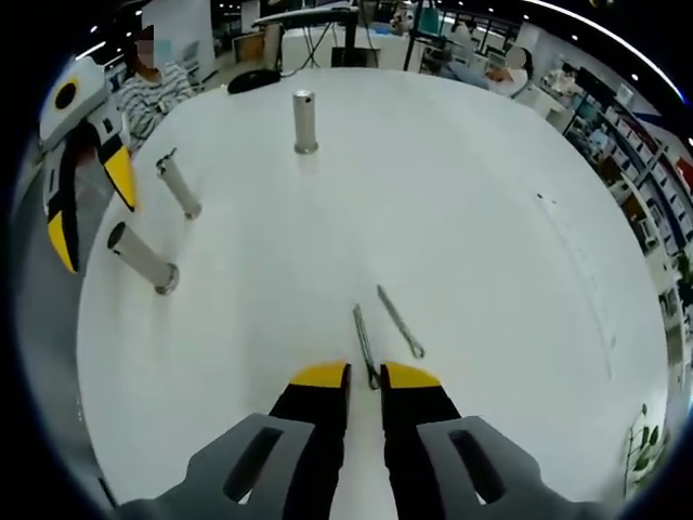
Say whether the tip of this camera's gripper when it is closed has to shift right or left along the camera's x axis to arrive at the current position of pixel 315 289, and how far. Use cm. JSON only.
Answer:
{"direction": "left", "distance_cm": 3.1}

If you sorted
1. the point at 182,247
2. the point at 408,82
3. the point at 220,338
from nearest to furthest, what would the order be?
the point at 220,338, the point at 182,247, the point at 408,82

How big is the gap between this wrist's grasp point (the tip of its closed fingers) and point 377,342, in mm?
17

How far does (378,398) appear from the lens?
11.5cm

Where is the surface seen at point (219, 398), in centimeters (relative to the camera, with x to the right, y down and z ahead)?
(-8.4, 8.2, 10.2)

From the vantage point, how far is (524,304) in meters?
0.15

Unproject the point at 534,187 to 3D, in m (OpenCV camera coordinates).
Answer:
(0.245, -0.105, 0.237)

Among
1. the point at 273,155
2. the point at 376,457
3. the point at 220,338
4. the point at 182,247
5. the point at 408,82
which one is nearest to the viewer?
the point at 376,457

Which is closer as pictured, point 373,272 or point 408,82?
point 373,272

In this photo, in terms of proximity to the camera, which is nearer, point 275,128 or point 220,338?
point 220,338

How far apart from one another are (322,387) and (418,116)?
0.35 meters

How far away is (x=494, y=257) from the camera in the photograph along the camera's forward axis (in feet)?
0.56

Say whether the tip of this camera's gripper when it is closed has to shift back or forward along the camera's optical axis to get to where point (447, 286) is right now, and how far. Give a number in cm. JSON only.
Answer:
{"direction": "forward", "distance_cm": 2.8}

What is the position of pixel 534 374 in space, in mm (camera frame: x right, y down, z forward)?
(136, 86, 123)

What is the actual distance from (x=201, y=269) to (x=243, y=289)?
0.04 meters

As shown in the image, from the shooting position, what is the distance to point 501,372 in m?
0.12

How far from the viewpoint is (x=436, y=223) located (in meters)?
0.18

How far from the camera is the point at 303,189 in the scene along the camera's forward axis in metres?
0.18

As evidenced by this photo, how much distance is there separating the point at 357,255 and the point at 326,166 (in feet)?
0.33

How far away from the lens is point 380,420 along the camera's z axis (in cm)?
10.8

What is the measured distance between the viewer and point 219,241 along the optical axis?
6.04 inches

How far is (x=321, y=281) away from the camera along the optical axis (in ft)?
0.48

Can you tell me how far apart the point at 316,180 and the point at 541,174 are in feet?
1.15

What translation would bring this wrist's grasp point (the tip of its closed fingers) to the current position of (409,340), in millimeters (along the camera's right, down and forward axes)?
(27, -15, 7)

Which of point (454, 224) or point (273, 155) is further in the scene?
point (273, 155)

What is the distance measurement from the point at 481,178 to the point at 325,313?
222 mm

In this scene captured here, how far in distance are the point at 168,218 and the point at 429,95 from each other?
0.47 meters
